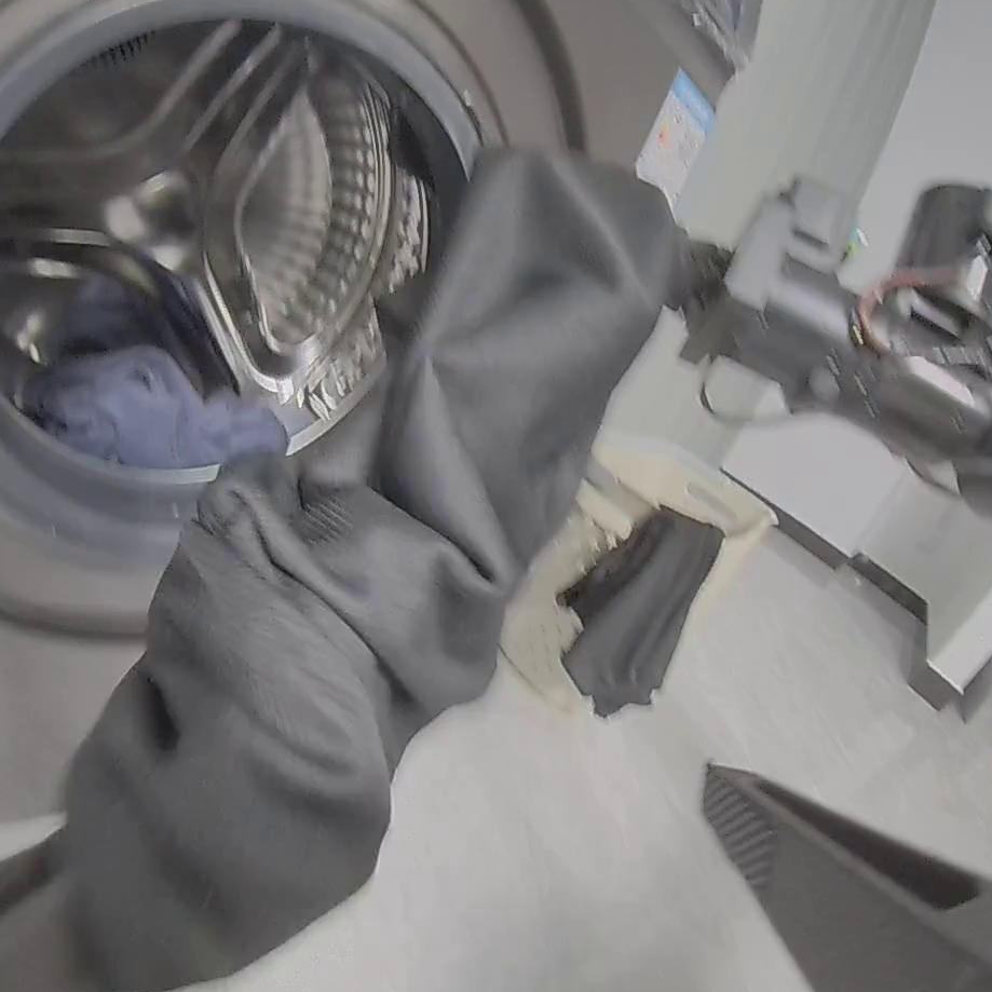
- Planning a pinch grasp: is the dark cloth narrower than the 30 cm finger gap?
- Yes.
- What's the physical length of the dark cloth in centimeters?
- My estimate is 25.1 cm.
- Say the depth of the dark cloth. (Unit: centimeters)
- The dark cloth sits about 62.9 cm away.
